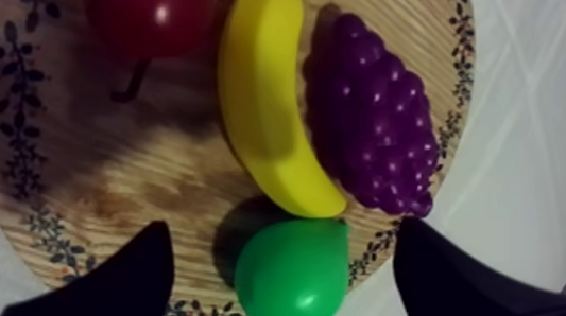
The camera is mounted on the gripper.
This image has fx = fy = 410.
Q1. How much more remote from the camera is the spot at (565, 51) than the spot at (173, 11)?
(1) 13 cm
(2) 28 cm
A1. 2

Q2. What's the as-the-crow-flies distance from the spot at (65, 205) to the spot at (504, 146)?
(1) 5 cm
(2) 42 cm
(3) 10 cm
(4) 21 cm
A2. 2

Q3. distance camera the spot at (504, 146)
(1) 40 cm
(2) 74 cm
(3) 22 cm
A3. 1

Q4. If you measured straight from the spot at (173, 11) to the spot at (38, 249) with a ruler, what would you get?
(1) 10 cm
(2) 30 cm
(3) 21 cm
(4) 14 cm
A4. 4

